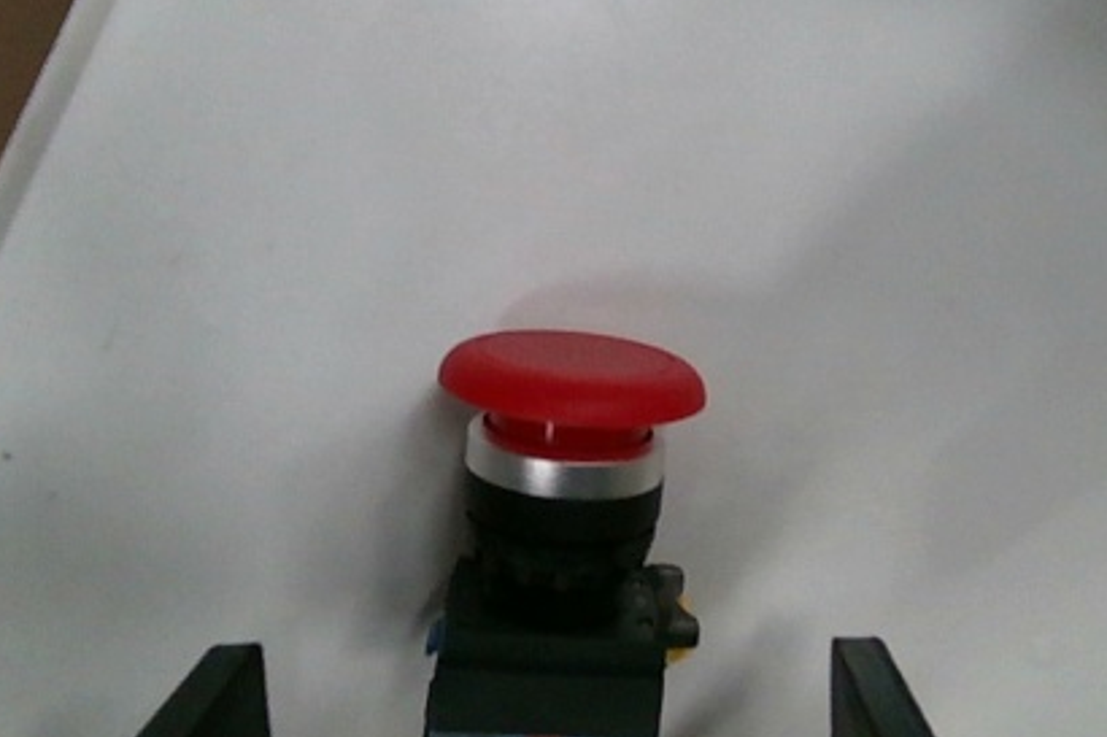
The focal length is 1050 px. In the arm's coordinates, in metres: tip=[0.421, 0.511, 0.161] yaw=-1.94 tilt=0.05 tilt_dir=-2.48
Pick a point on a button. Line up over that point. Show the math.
Button: at (557, 581)
Where the gripper would land: (547, 665)
Offset right in the image ≈ 0.002 m
Offset up in the image ≈ 0.018 m
Image right, in the arm's axes = (cos(yaw), sin(yaw)) = (cos(-1.94), sin(-1.94)) = (-0.361, -0.933)
Image up, in the arm's axes = (-sin(yaw), cos(yaw)) = (0.933, -0.361)
Move = offset right × image right + offset up × image up = 0.002 × (-0.361, -0.933) + 0.018 × (0.933, -0.361) = (0.016, -0.008) m
Goal = tip + move = (0.421, 0.511) + (0.016, -0.008) = (0.437, 0.503) m
Distance to move = √(0.016² + (-0.008)²) = 0.018 m
Lined up before moving (within 0.02 m)? 0.018 < 0.02, so yes
